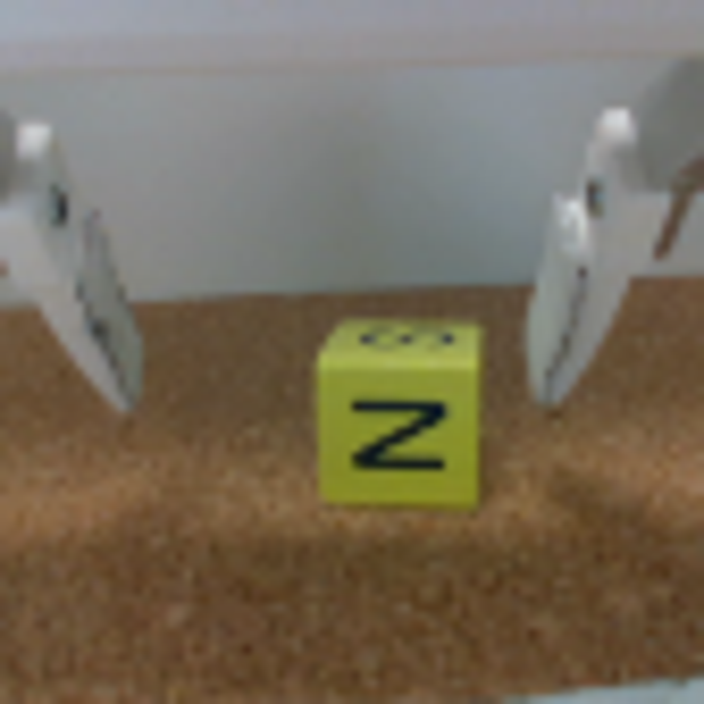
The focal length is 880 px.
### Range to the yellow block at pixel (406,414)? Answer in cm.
about 18.9 cm

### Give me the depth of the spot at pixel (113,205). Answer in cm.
about 40.3 cm

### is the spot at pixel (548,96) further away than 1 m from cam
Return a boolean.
false

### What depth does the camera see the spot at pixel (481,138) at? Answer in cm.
about 41.1 cm

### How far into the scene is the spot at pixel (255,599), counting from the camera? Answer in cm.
about 16.1 cm

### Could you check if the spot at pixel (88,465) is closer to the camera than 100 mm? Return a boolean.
false

